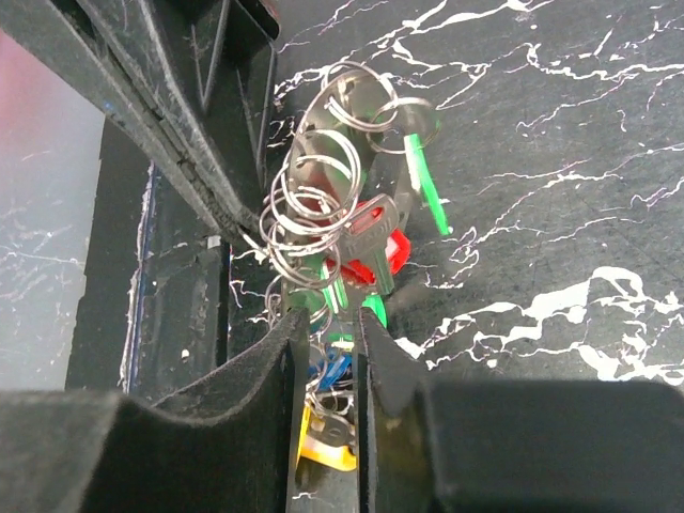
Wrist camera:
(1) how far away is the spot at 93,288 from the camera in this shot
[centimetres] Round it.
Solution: 33 cm
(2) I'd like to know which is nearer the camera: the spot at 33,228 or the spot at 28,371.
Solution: the spot at 28,371
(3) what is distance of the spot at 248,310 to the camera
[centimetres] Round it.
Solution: 27 cm
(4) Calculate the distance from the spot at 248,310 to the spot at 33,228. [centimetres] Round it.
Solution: 24 cm
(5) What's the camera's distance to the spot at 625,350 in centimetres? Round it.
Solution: 19 cm
